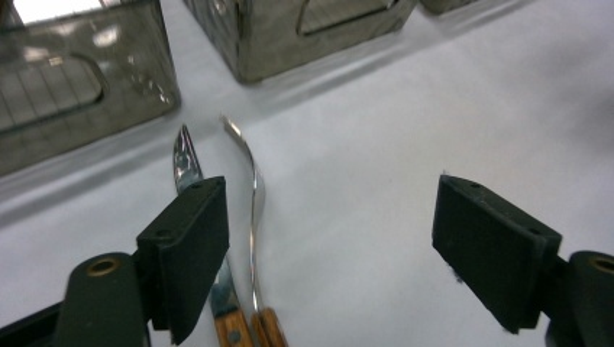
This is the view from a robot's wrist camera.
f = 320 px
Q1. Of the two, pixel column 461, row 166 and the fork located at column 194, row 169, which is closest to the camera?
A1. fork located at column 194, row 169

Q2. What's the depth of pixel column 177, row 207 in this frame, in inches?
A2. 3.2

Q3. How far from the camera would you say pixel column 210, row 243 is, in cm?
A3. 8.5

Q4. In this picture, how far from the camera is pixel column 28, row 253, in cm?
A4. 14.3

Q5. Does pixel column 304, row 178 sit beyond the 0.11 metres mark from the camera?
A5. Yes

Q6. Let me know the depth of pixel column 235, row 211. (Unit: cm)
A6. 17.0

